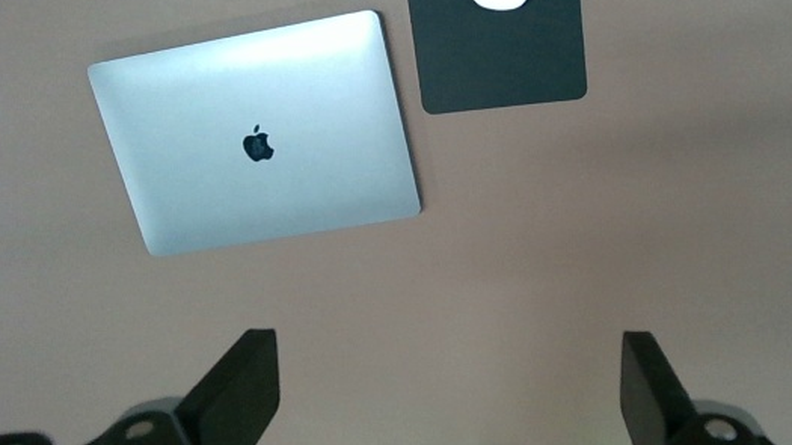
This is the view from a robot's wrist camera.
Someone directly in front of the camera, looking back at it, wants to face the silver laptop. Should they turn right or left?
right

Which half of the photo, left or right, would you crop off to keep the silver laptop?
right

